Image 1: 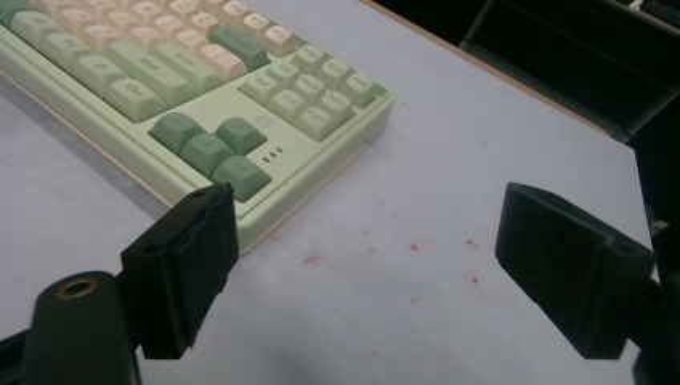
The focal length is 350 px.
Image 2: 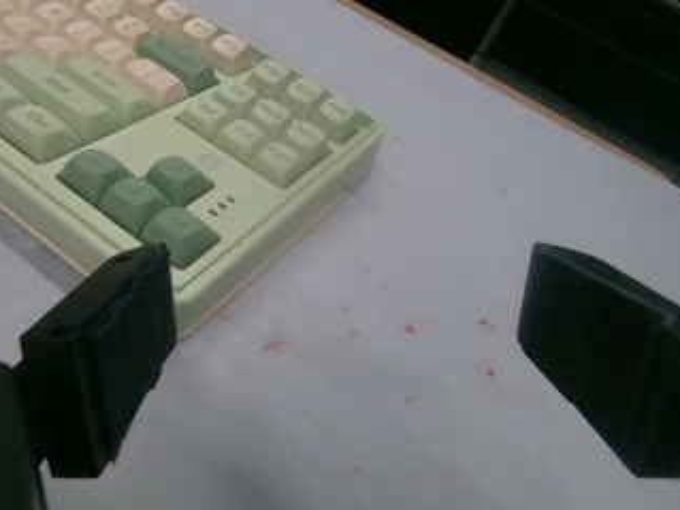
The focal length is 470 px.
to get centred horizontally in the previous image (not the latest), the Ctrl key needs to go right.
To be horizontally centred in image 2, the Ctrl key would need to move right.
